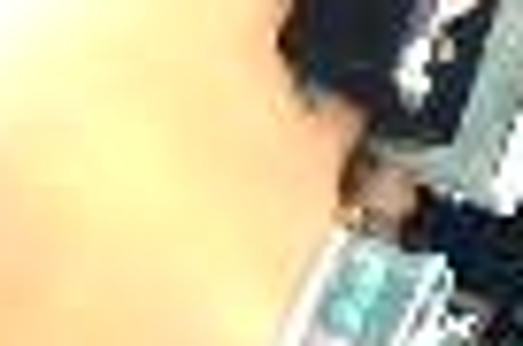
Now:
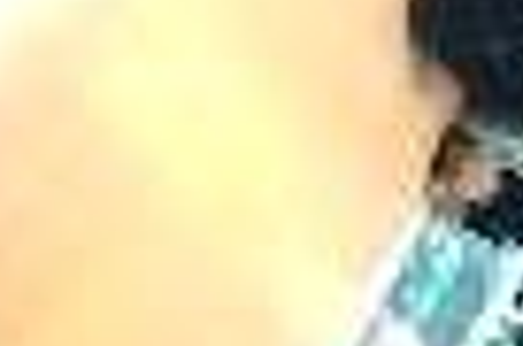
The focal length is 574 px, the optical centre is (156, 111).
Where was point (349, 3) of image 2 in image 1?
[231, 39]
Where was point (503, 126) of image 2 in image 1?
[408, 144]
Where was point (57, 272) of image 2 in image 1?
out of view
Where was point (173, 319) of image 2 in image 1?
[83, 325]
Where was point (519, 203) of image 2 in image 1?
[447, 219]
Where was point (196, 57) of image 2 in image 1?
[67, 86]
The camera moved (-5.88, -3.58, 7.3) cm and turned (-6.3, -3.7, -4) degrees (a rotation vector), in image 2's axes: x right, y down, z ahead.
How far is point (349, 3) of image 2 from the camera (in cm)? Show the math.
Match in image 1: (231, 39)
Lens distortion: too large to triangulate
Depth ≈ 44.5 cm
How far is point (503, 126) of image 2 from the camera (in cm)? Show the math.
Match in image 1: (408, 144)
Lens distortion: too large to triangulate
Depth ≈ 74.9 cm
